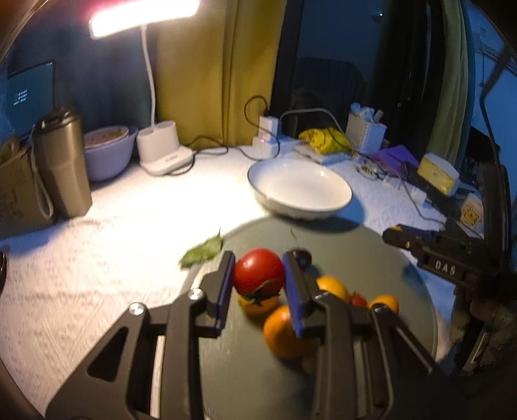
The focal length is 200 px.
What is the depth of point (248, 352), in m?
0.136
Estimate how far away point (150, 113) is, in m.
0.327
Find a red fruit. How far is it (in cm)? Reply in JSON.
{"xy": [358, 299], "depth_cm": 15.8}
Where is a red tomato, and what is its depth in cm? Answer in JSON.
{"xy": [261, 267], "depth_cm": 10.2}
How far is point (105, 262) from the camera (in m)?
0.178
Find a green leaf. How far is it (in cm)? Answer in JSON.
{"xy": [205, 251], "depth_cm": 21.8}
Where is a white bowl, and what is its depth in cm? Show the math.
Position in the image: (297, 188)
Edges: (249, 183), (352, 195)
Apparent size = √((352 − 249)² + (195 − 183)²) = 104 px
Actual size ≈ 16.9 cm
Distance from the camera = focal length × actual size / apparent size = 200 × 16.9 / 104 = 32.5 cm
